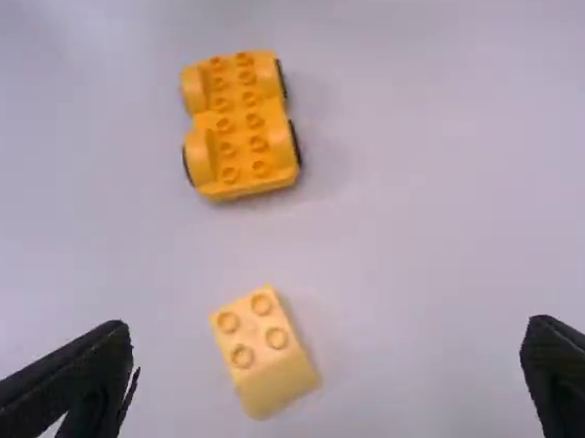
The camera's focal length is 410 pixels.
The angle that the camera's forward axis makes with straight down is 25°.
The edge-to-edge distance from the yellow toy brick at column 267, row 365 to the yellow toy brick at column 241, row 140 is 2 in.
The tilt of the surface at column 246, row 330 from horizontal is 5°.
